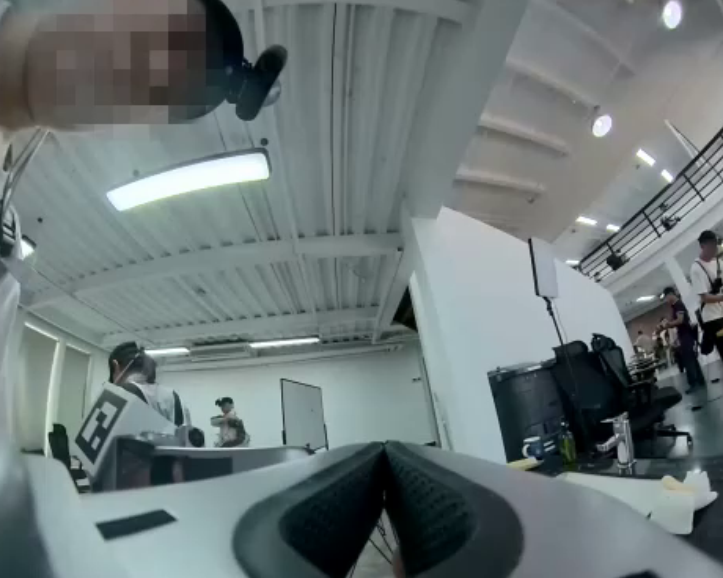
Prompt: Between the point at (539, 132) and the point at (434, 253), what's closest to the camera?
Response: the point at (434, 253)

Prompt: Estimate how far from the lens the point at (349, 324) is. In m, please.
Response: 4.12 metres

Prompt: Give me the depth of the point at (528, 297). In m, please.
Response: 2.38 metres

Prompt: What is the direct line distance between the point at (497, 200) and the point at (528, 297) in m?
Response: 4.67 metres

Prompt: Depth order question: does the point at (475, 173) come after the point at (299, 303) going away from the camera?
Response: yes

Prompt: From where this photo was taken, how far away is the point at (497, 200) in m?
Response: 5.86 metres

Prompt: How far is the point at (539, 132) away from the point at (299, 303) in m?
Response: 6.46 metres

